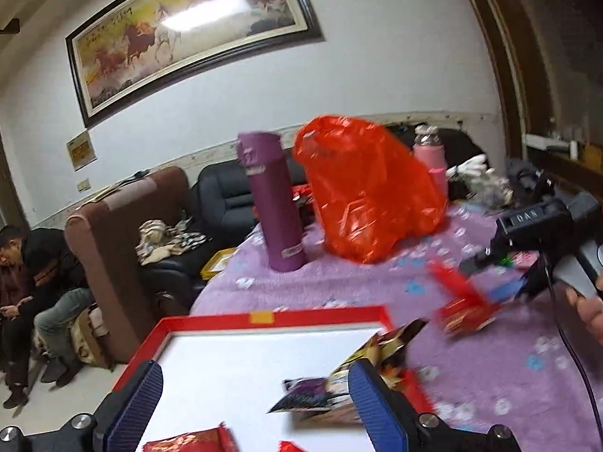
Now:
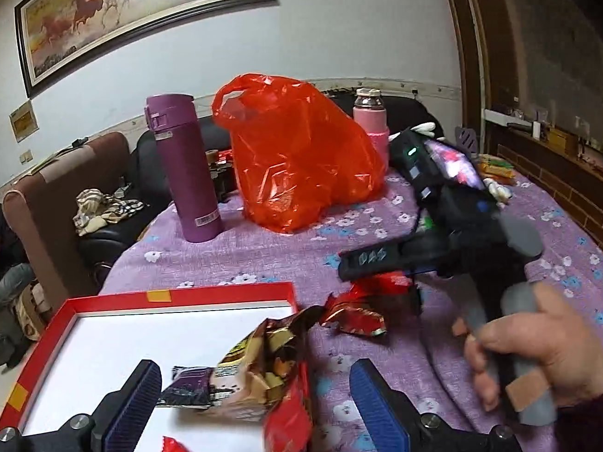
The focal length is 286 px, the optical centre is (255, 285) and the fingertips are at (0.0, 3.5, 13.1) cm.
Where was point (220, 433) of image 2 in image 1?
[333, 435]
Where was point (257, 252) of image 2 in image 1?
[345, 280]
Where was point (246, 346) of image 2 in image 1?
[363, 355]
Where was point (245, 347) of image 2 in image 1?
[363, 355]
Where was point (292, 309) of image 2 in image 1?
[387, 328]
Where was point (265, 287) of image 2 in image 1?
[360, 310]
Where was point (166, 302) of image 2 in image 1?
[267, 323]
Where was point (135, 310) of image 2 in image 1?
[235, 330]
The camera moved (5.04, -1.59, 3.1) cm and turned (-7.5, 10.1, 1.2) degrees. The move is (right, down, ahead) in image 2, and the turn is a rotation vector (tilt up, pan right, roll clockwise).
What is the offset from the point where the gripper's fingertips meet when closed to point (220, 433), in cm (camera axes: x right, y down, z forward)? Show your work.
Match in image 1: (333, 435)
Lens distortion: too large to triangulate
Depth by eye ≈ 17.8 cm
Right of the camera ≈ -2.4 cm
Down from the camera ≈ 10.3 cm
Offset = (right, down, depth) − fingertips = (-2.4, 10.3, 17.8) − (0.0, 3.5, 13.1) = (-2.4, 6.8, 4.7) cm
Is that point where the fingertips would close? no
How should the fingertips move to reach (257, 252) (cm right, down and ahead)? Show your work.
Match in image 1: (345, 280)
Lens distortion: too large to triangulate
Depth by eye ≈ 34.1 cm
Right of the camera = (x − centre x) × depth ÷ focal length = (257 − 255) × 34.1 ÷ 286 = 0.2 cm
Down from the camera = (y − centre y) × depth ÷ focal length = (252 − 285) × 34.1 ÷ 286 = -3.9 cm
Offset = (right, down, depth) − fingertips = (0.2, -3.9, 34.1) − (0.0, 3.5, 13.1) = (0.2, -7.4, 21.0) cm
Is that point where the fingertips would close? no
